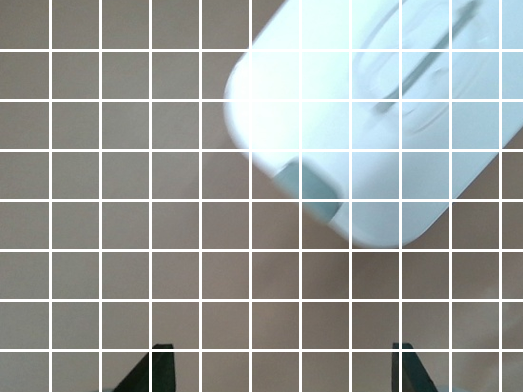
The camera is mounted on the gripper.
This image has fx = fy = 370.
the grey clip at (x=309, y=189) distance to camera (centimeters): 33.2
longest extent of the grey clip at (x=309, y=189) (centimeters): 6.2
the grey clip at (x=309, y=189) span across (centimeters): 3.1
